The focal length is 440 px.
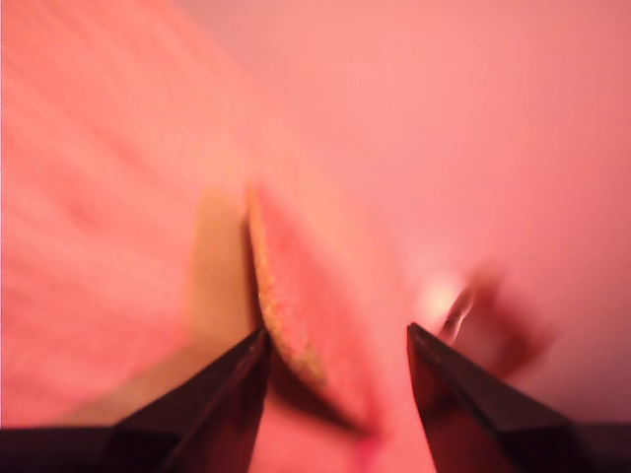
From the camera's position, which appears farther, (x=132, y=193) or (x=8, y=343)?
(x=132, y=193)

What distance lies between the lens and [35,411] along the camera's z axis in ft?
0.302

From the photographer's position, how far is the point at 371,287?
314mm

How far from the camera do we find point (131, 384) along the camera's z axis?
0.113 metres

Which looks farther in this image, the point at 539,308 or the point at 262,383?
the point at 539,308

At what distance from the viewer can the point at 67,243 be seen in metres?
0.121

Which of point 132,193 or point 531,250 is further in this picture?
point 531,250

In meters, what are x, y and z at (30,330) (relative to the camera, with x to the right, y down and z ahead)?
(-0.066, 0.019, 0.100)

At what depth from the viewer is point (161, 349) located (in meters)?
0.127

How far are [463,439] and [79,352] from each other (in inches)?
3.51

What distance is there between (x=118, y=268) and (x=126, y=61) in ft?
0.383

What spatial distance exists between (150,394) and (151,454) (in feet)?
0.180

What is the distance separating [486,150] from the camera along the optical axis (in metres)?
0.511

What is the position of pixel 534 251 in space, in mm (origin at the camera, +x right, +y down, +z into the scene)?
(309, 9, 665)

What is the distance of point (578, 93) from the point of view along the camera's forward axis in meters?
0.478

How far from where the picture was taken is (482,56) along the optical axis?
42.6 centimetres

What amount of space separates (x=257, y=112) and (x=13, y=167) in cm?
21.0

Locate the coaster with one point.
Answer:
(297, 296)
